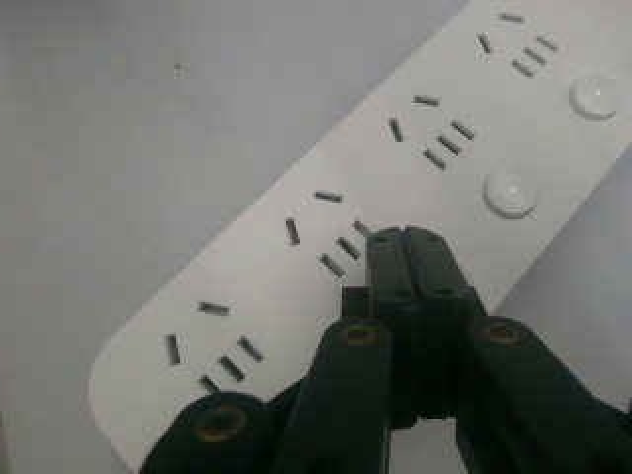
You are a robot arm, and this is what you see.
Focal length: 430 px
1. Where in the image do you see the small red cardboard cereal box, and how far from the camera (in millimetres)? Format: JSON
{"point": null, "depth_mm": null}
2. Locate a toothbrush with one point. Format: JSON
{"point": null}
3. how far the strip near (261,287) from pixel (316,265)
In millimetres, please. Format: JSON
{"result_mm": 16}
